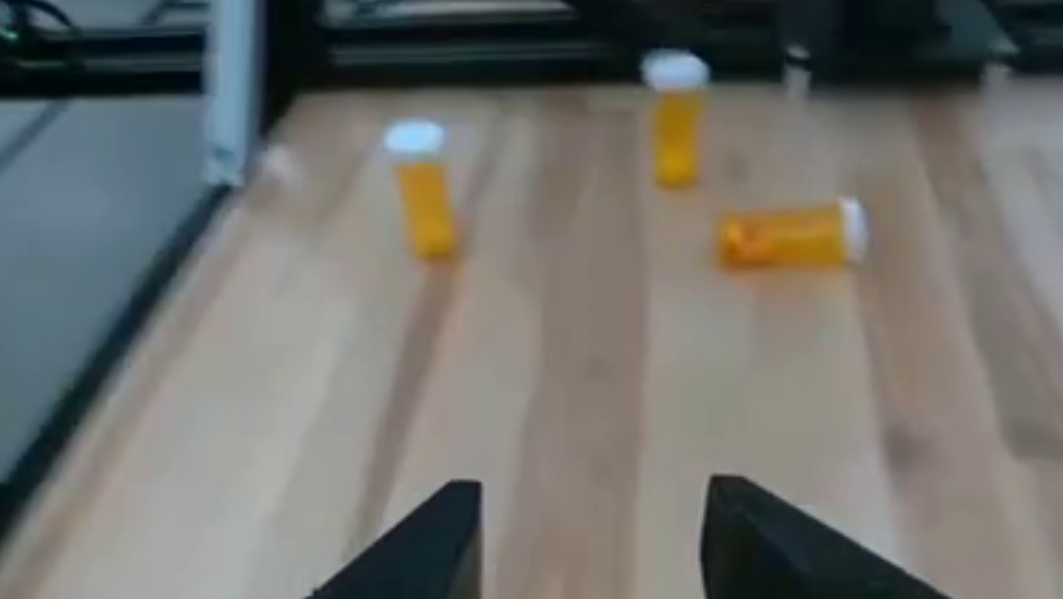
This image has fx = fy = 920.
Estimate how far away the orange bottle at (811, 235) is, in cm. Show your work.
Actual size ≈ 6.5 cm
Opposite edges: (718, 247), (868, 228)
Apparent size = √((868 − 718)² + (247 − 228)²) = 151 px
Depth = focal length × actual size ÷ apparent size = 920 × 6.5 ÷ 151 = 39.6 cm
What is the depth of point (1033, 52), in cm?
51.7
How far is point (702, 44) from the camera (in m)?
0.55
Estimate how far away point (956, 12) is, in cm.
53.0
